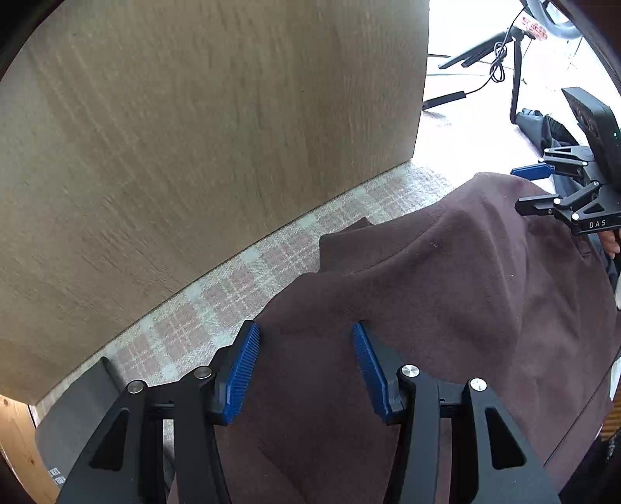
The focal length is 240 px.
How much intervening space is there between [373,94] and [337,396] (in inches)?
7.32

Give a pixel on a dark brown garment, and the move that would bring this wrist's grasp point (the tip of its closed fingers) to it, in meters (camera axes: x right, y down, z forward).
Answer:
[446,310], offset (0.080, -0.007, -0.012)

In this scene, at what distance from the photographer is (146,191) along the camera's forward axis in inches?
3.71

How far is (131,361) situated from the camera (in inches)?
5.02

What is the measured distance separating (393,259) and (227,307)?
103 mm

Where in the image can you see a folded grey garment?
(78, 419)

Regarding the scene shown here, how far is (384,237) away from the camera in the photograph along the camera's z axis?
0.139m

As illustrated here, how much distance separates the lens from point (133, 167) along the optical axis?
0.081 m

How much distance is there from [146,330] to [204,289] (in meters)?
0.056

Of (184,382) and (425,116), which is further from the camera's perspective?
(425,116)

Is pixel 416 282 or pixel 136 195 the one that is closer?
pixel 136 195

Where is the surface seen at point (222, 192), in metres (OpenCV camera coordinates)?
(-0.048, -0.040, 0.125)

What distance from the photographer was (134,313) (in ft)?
0.438

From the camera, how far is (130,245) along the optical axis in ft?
0.347

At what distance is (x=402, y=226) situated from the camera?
5.49 inches

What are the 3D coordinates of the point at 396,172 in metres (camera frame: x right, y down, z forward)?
(0.072, -0.072, 0.175)

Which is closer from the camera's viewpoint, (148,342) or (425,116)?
(148,342)

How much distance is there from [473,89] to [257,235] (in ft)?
1.378

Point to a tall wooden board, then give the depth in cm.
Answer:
[194,136], 9.2 cm

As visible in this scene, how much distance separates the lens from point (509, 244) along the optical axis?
129mm
